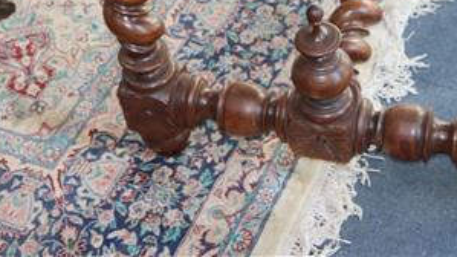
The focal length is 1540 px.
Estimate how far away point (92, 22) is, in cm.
261.6
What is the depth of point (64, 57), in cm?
255.3
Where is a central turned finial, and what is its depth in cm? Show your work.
Position in the image: (320, 58)
Edges: (315, 6), (324, 98)
Size in pixels = √((324 - 315)² + (98 - 6)²) = 92 px
True size ≈ 12.5 cm
Distance = focal length × true size / size in pixels = 1540 × 12.5 / 92 = 209.2 cm
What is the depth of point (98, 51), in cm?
255.7
